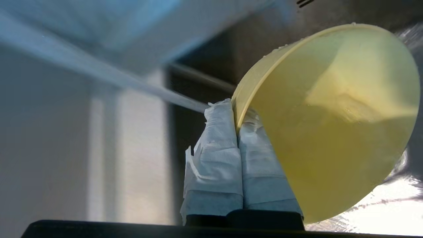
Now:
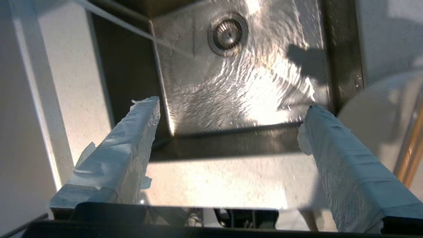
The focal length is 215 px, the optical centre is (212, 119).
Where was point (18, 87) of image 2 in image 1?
[82, 168]
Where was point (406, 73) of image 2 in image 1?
out of view
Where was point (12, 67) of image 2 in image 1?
[82, 144]
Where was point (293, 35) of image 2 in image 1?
out of view
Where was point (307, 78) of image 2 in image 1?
out of view
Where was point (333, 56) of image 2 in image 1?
out of view
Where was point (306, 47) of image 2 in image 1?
out of view
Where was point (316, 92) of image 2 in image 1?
out of view
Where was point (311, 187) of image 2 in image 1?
out of view
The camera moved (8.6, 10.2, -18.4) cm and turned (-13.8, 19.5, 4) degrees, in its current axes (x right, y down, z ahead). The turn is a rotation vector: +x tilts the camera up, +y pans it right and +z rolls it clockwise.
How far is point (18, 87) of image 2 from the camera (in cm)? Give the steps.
In image 1: (82, 168)
Lens distortion: small
Corrected for the turn = (82, 168) rotated by (13.8, -19.5, -4) degrees = (-38, 137)
Disparity in x = -38 - 18 = -56 px
Pixels from centre = -38 - 212 = -250 px
Depth = (focal length · move right - pixels from centre · move ahead) / disparity = (215 · 8.6 - (-250) · (-18.4)) / (-56) = (1849 - 4600) / (-56) = -2751 / (-56) = 49.1 cm
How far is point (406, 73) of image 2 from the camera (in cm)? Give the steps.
In image 1: out of view, so can't triangulate
Depth ≈ 27.9 cm
